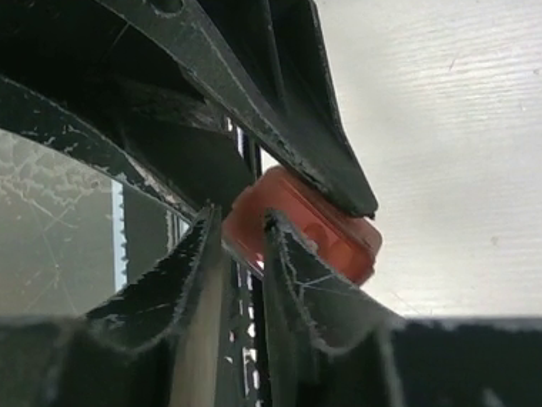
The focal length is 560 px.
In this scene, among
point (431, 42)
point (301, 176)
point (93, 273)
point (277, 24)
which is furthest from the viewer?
point (93, 273)

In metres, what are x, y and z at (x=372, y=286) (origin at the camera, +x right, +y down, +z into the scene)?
(0.065, 0.052, 0.367)

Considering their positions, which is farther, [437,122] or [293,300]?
[437,122]

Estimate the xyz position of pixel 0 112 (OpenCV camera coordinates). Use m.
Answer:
(-0.077, -0.026, 0.155)

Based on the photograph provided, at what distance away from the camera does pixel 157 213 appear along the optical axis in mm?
440

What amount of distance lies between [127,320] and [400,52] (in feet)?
1.063

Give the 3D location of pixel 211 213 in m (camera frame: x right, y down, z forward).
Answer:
(-0.015, 0.002, 0.137)

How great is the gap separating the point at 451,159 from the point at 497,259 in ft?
0.211

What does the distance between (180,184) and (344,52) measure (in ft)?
0.811

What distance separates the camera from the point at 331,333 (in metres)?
0.073

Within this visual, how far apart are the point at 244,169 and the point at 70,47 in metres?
0.070

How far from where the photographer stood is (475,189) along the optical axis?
0.340 meters

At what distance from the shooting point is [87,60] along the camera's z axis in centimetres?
17.0

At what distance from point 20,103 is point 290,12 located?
0.088 m

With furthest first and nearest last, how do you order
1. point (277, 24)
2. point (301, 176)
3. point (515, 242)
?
point (515, 242) > point (277, 24) > point (301, 176)

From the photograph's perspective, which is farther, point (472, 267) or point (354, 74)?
point (354, 74)

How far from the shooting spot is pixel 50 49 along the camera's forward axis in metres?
0.161

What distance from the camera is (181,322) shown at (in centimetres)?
7.6

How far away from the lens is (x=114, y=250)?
0.459 meters

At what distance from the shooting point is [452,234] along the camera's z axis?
13.60 inches

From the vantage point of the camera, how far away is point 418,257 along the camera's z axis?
1.163 feet

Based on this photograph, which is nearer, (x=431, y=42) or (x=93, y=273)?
(x=431, y=42)
